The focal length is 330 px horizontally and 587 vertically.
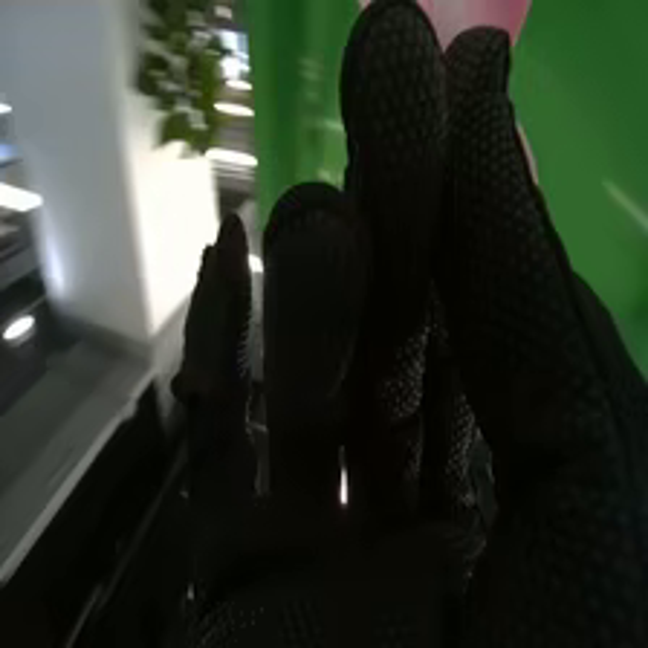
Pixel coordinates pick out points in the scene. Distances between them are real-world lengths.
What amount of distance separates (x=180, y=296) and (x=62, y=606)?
5.440 ft

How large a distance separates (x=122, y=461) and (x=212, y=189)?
67.27 inches

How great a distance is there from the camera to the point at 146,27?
2.504m

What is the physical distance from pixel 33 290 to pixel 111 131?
186.4 centimetres

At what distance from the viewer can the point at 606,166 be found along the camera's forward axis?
101.9 centimetres

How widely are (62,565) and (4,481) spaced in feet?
1.760

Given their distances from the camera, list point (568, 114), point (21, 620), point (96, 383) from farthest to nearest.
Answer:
point (96, 383) > point (21, 620) > point (568, 114)

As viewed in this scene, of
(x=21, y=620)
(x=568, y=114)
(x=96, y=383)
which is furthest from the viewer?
(x=96, y=383)

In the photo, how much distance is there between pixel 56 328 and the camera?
3200mm

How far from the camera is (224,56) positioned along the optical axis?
8.252ft

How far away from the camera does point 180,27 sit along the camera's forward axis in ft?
8.154

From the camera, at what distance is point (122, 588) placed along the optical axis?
2638mm

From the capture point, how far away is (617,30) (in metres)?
0.926

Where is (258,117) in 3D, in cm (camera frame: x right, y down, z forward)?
(-27.7, -46.6, 132.0)

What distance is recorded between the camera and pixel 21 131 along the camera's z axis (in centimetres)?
263.1

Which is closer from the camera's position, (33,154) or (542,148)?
(542,148)

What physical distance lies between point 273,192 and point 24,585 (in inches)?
92.69

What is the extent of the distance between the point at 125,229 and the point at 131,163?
33.5 cm

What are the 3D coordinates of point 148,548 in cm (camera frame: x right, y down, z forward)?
(-154.6, 110.4, 281.1)

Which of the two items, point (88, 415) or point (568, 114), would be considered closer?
point (568, 114)

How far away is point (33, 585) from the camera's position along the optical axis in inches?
87.51

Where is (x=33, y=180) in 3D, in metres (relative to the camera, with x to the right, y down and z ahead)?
(-2.495, -0.674, 2.749)

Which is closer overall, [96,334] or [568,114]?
[568,114]
